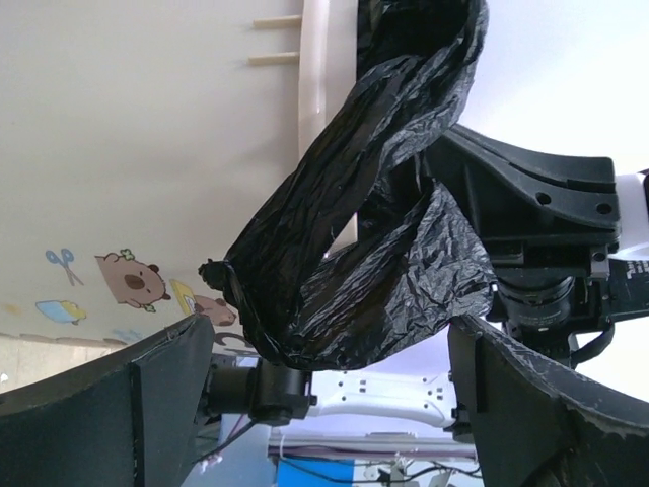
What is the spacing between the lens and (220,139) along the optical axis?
0.166 metres

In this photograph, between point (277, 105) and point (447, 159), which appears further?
point (447, 159)

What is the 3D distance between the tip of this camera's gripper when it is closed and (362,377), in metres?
0.466

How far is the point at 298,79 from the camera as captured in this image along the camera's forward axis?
0.530 ft

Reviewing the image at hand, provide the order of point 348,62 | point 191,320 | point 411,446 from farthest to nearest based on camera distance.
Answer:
point 411,446
point 348,62
point 191,320

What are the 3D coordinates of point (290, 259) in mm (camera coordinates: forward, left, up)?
(128, 10, -5)

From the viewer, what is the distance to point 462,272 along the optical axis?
14.4cm

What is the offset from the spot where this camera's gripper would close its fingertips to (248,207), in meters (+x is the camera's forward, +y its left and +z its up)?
(0.019, 0.032, 0.040)

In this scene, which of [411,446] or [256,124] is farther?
[411,446]

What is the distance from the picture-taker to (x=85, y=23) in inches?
7.40

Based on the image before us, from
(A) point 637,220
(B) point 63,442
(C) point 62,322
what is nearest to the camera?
(B) point 63,442

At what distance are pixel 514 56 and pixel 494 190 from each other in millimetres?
440

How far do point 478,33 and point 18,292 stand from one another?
0.223 metres

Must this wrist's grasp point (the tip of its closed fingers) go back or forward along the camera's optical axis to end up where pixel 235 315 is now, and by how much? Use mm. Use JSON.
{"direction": "forward", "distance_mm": 51}

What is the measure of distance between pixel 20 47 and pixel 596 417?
0.779 ft

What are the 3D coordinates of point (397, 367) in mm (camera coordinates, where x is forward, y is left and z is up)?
(613, -104, -177)

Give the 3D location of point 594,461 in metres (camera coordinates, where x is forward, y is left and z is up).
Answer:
(0.058, -0.038, -0.031)

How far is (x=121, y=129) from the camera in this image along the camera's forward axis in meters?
0.174

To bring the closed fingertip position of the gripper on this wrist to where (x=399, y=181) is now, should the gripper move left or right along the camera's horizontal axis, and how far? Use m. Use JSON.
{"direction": "right", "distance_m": 0.024}

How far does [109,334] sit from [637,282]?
0.341 meters

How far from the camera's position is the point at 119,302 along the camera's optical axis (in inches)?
8.03

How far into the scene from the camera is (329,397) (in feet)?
1.857

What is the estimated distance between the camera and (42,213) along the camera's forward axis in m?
0.187

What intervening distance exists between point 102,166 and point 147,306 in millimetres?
64

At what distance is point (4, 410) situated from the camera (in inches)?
2.77

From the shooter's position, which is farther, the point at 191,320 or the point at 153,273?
the point at 153,273
